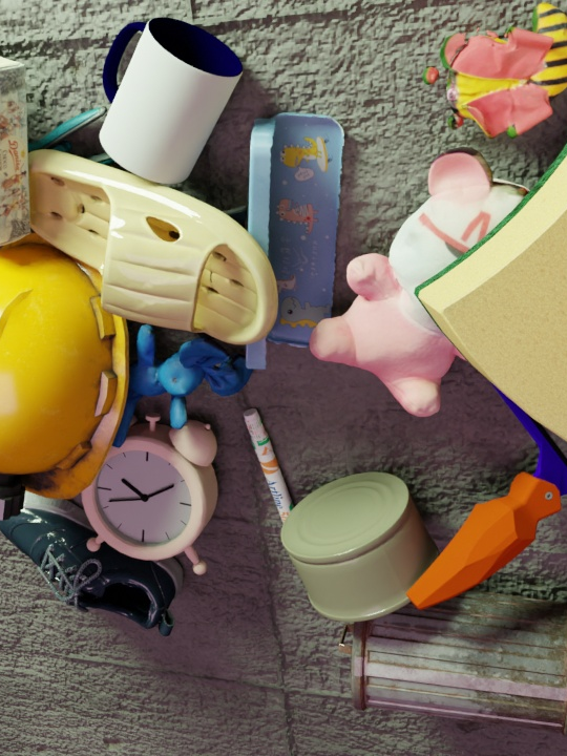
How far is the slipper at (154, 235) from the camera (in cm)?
77.2
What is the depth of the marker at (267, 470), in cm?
94.3
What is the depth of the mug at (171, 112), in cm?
74.7
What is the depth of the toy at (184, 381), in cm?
87.9
